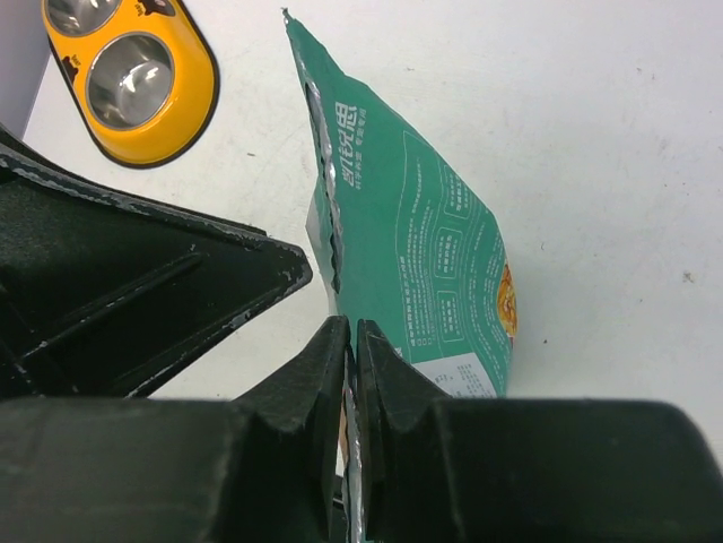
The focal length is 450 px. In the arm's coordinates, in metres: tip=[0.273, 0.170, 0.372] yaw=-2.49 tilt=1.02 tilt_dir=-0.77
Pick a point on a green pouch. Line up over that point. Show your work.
Green pouch: at (408, 246)
Where the gripper would land: (432, 330)
Error right in the image ~ 0.012 m, after correcting for the viewing angle (in raw pixels, the point is left of the landing spot)
Error up in the image ~ 0.039 m
Image right, in the arm's axes = (cos(yaw), sin(yaw)) = (cos(-2.49), sin(-2.49)) = (-0.795, -0.606)
Image up, in the arm's axes = (-sin(yaw), cos(yaw)) = (0.606, -0.795)
Move = error right * image right + error up * image up = 0.012 * (-0.795, -0.606) + 0.039 * (0.606, -0.795) = (0.014, -0.038) m
Goal = tip + move = (0.273, 0.170) + (0.014, -0.038) = (0.287, 0.132) m
Length of the move = sqrt(0.014**2 + (-0.038)**2) = 0.040 m
Lined up already (within 0.02 m)? 0.040 >= 0.02, so no
